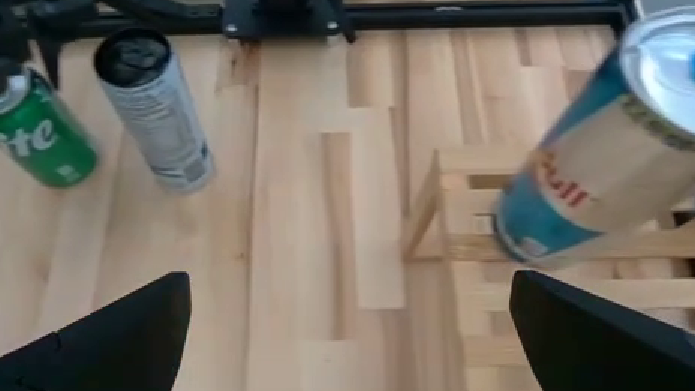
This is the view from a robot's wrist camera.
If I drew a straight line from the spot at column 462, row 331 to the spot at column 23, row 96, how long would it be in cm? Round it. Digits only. 35
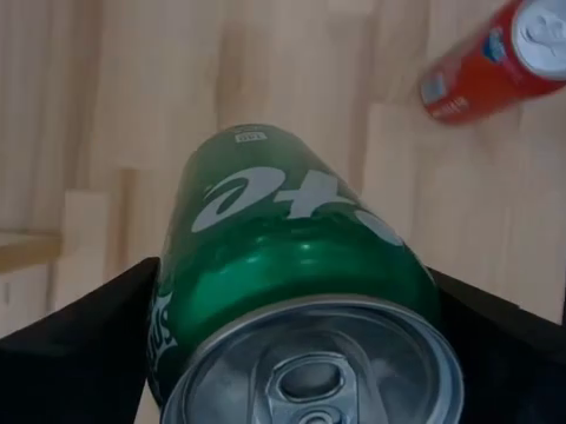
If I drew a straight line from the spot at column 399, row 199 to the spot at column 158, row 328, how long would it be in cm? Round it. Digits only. 32
